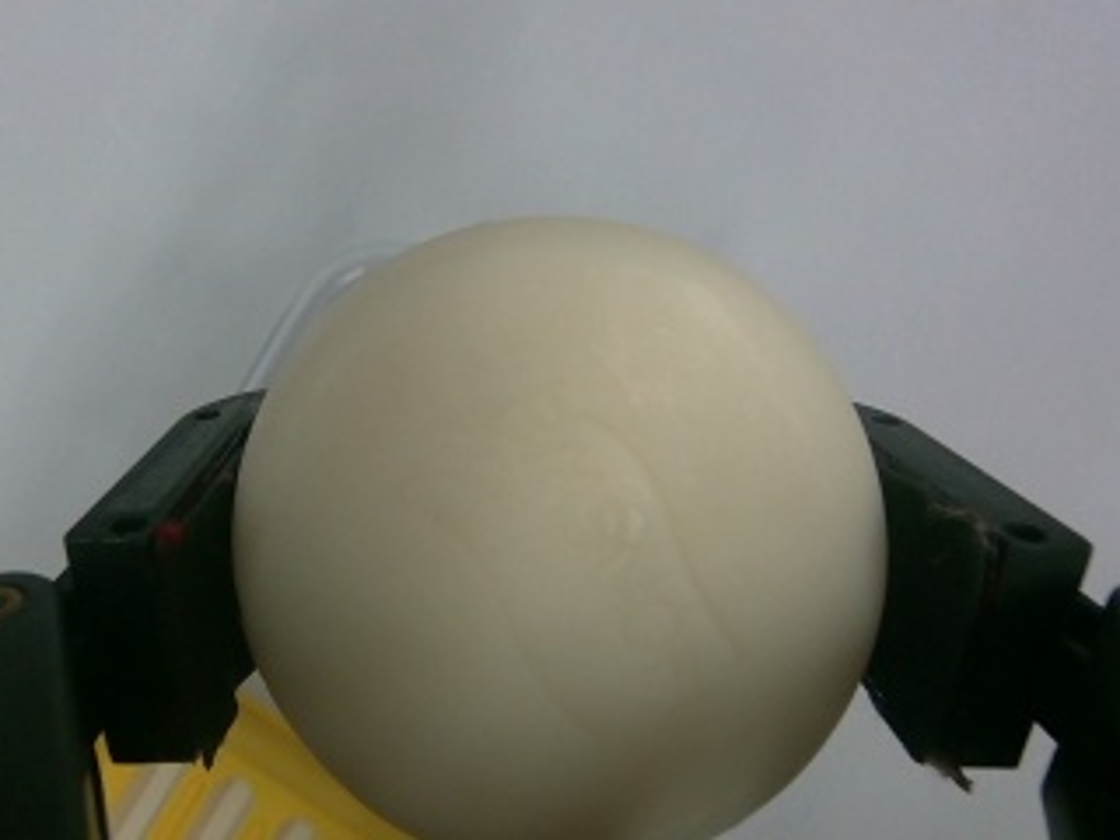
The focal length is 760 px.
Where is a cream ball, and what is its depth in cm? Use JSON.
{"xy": [561, 502], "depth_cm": 6.8}
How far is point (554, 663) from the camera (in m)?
0.068
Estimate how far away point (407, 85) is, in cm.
18.4
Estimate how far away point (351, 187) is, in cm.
18.5
